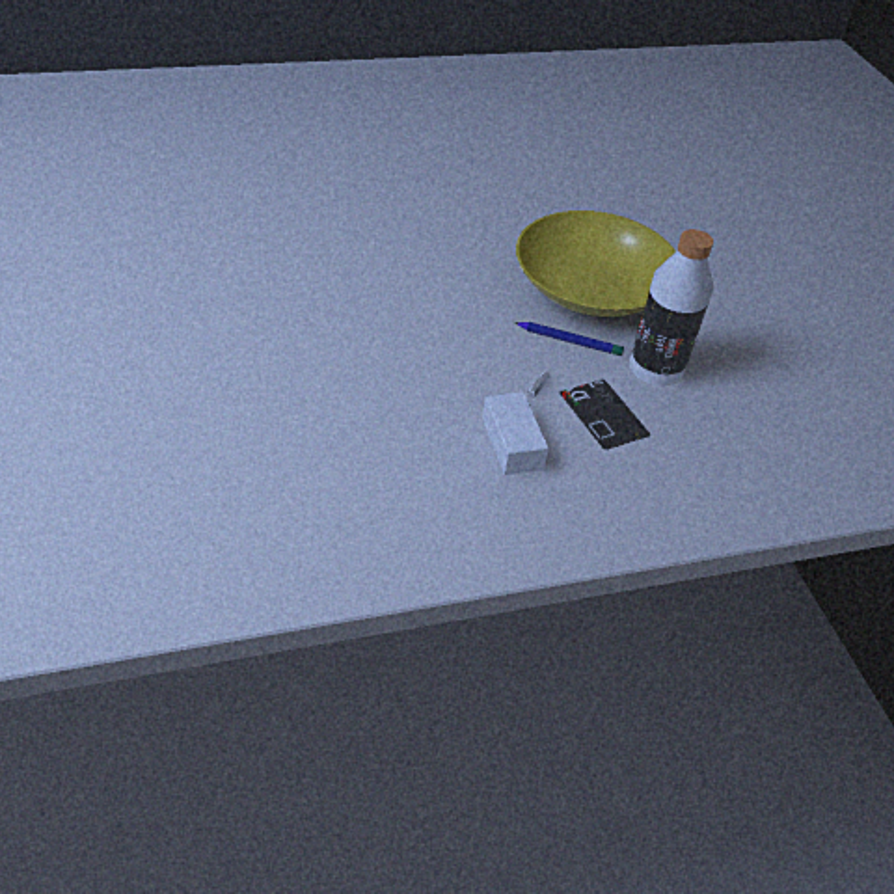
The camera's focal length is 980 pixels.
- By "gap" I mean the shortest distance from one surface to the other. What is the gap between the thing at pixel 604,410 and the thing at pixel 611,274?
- around 7.4 cm
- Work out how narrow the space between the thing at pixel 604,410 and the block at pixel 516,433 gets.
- around 5.1 cm
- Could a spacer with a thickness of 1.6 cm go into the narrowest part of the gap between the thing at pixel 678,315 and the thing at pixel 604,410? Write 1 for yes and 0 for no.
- 1
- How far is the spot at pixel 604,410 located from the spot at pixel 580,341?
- around 9.6 cm
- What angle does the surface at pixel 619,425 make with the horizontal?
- around 0 deg
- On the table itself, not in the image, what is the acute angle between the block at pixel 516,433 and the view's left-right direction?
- around 76 deg
